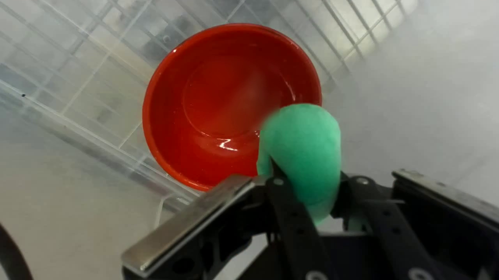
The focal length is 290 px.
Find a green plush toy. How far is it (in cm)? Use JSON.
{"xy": [300, 135], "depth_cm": 14.2}
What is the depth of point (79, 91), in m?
0.257
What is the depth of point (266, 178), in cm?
13.0
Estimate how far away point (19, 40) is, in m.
0.229
